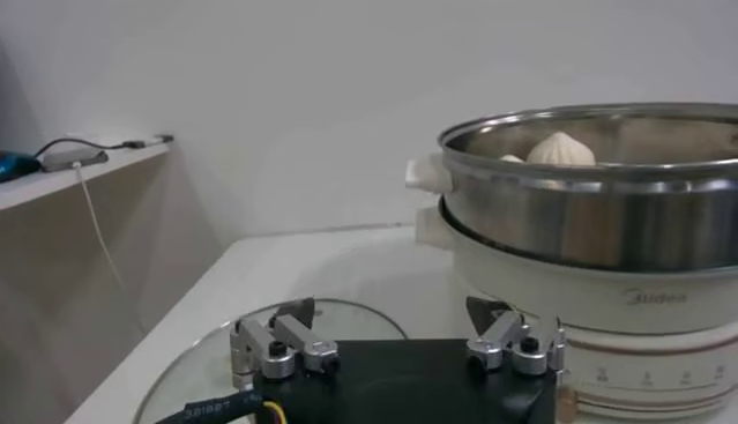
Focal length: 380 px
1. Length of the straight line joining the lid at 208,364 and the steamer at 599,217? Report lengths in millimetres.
420 mm.
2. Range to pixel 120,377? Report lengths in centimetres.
43.5 cm.
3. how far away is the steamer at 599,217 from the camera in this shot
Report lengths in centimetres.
24.6 cm.
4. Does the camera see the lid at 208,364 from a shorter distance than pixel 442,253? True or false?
True.
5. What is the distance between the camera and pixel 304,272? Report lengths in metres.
0.614 m.
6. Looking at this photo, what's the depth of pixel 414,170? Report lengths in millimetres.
374 mm.
